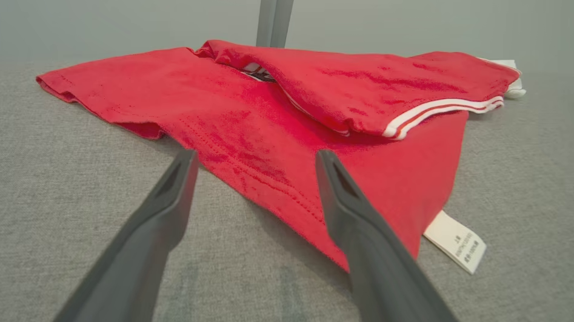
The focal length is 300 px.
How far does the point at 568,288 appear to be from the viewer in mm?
182

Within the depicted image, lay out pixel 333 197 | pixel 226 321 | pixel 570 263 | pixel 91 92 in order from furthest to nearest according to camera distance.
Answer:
pixel 91 92 > pixel 570 263 > pixel 226 321 > pixel 333 197

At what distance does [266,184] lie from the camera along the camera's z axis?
0.586 feet

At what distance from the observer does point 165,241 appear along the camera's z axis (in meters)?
0.076

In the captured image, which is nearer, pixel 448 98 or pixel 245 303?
pixel 245 303

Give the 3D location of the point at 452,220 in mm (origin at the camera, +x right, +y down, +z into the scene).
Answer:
(101, 36, 197)

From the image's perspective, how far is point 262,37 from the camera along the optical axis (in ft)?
2.019

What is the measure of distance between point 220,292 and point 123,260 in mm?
85

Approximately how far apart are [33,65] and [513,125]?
481 millimetres

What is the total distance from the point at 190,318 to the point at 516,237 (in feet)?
0.653

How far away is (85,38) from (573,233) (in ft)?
2.330

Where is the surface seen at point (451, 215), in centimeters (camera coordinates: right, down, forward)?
(10.3, 3.4, 20.3)

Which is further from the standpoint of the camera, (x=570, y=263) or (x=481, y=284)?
(x=570, y=263)

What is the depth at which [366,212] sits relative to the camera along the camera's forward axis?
83 mm

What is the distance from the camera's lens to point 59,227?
14.0 cm

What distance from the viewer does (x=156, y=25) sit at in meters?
0.534

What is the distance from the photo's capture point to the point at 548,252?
0.649 feet

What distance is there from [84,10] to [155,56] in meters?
0.356

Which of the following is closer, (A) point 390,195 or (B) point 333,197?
(B) point 333,197

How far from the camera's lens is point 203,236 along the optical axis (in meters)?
0.155

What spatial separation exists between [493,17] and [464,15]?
0.088 metres

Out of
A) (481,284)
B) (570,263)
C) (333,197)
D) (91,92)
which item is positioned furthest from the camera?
(91,92)

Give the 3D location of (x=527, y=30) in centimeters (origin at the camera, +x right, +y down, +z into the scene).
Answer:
(62.6, -34.1, 80.9)
